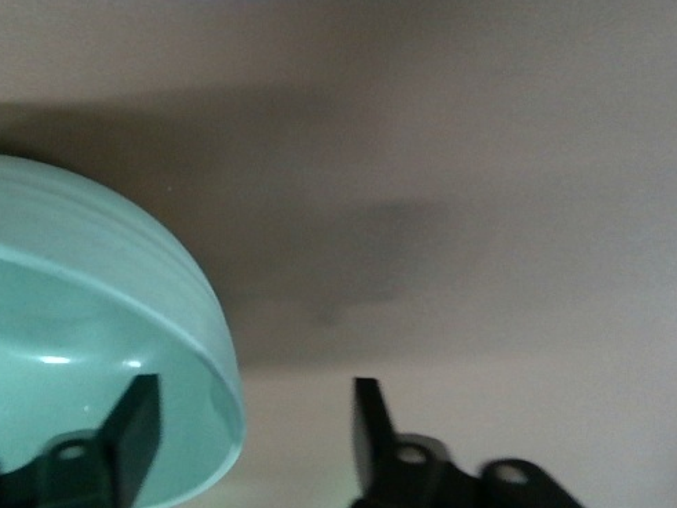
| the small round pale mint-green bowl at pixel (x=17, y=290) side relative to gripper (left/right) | left |
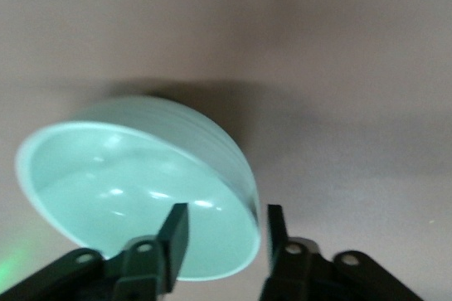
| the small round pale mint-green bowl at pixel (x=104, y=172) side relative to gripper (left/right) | left |
